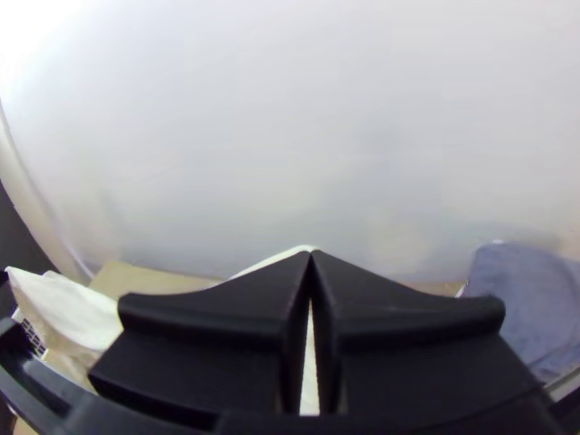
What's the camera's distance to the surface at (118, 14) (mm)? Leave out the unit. 308
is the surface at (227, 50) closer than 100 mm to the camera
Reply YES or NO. NO.
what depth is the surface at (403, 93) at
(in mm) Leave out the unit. 316
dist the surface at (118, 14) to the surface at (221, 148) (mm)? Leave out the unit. 322
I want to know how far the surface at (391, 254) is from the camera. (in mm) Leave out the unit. 498
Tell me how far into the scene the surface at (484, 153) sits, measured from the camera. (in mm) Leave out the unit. 334
